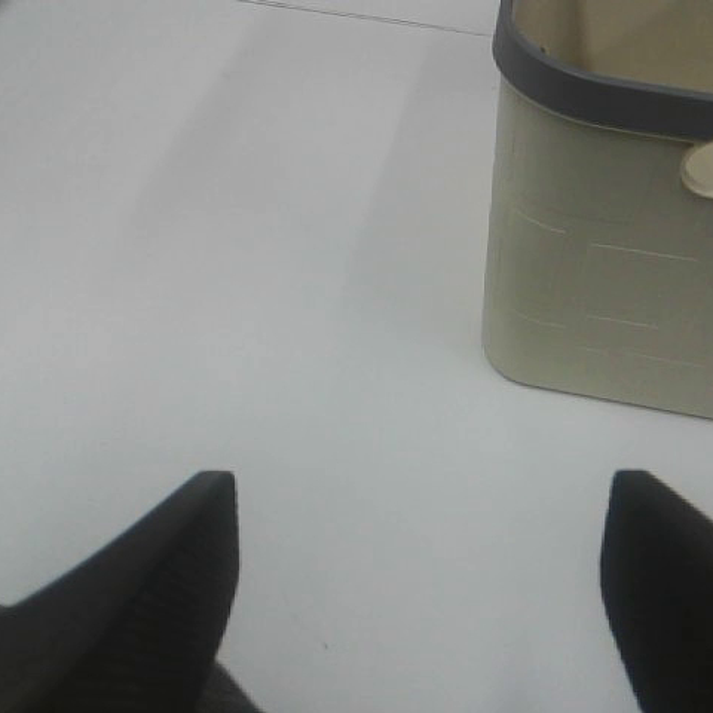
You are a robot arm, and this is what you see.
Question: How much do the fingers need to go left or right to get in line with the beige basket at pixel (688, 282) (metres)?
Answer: right by 0.117 metres

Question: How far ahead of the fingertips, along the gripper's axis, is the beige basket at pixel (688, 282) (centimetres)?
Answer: 19.7 centimetres

